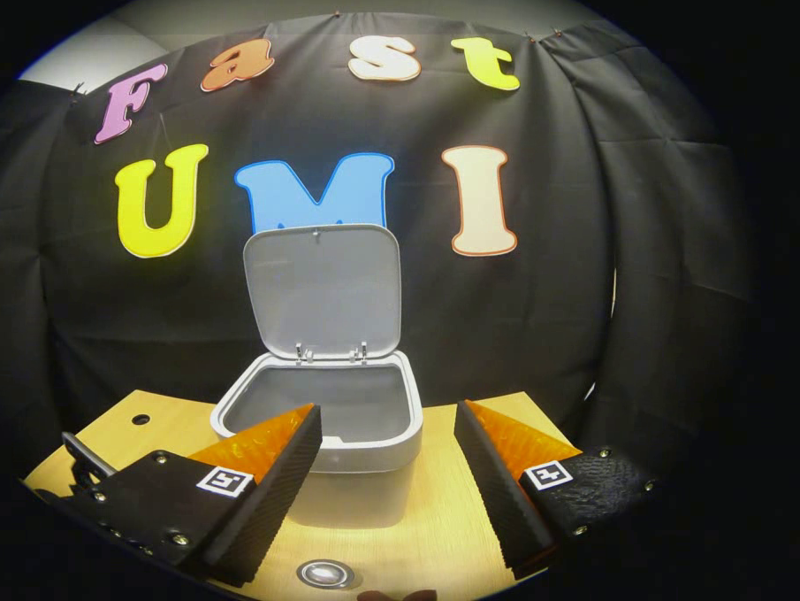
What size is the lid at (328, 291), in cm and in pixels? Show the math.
Physical size: about 19.1 cm
Endpoints: (250, 295), (400, 289)
Apparent size = sqrt((400 - 250)^2 + (295 - 289)^2) = 150 px
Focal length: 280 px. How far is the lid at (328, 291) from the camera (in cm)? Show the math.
Distance from the camera = focal length * physical size / apparent size = 280 * 19.1 / 150 = 35.7 cm
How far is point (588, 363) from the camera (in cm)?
67.1
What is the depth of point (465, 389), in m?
0.679
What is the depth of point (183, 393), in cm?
58.6
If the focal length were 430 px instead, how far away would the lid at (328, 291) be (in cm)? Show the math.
Distance from the camera = focal length * physical size / apparent size = 430 * 19.1 / 150 = 54.8 cm
